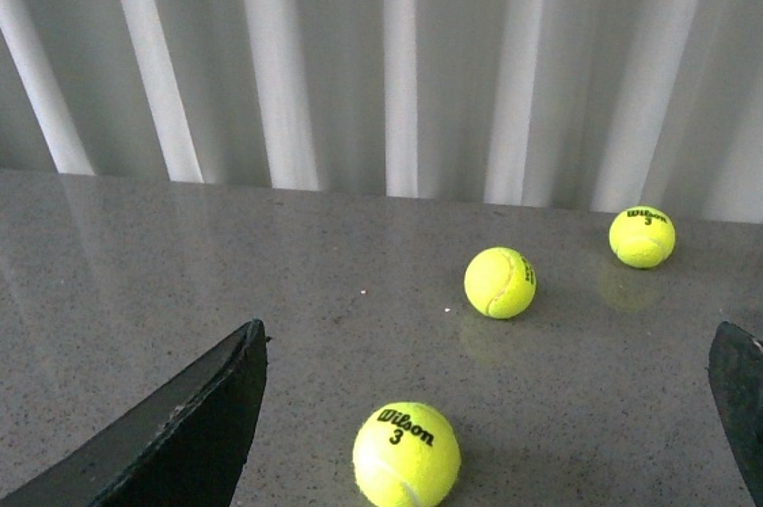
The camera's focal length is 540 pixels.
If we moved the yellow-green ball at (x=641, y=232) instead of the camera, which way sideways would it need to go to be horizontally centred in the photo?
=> left
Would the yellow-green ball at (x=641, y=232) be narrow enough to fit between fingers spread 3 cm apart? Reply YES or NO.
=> NO
